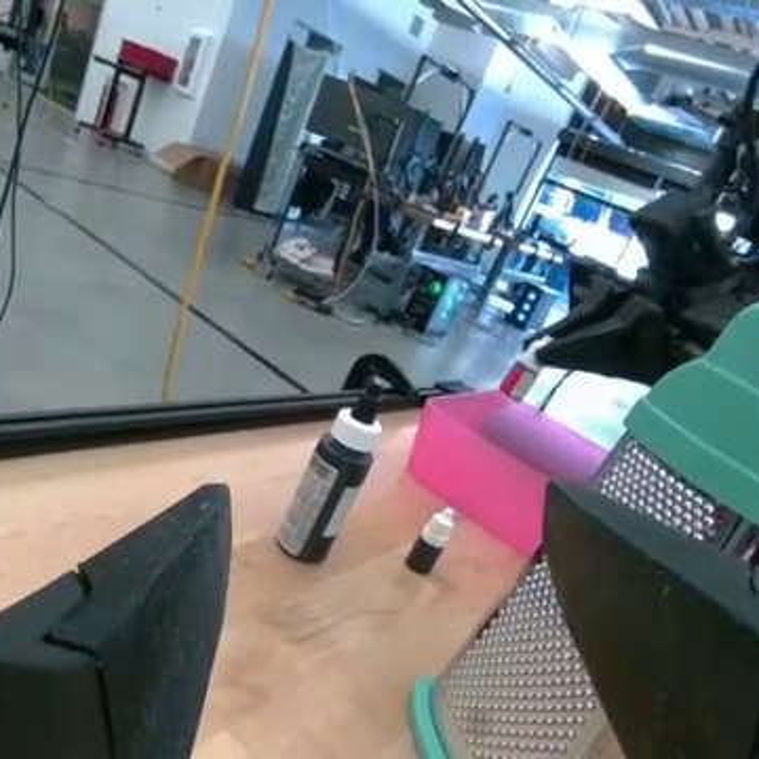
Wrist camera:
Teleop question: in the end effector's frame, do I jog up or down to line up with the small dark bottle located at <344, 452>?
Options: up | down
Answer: down
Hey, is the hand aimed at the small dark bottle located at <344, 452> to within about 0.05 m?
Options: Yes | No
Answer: No
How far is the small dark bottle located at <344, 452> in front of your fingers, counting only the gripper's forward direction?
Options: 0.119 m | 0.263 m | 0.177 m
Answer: 0.263 m
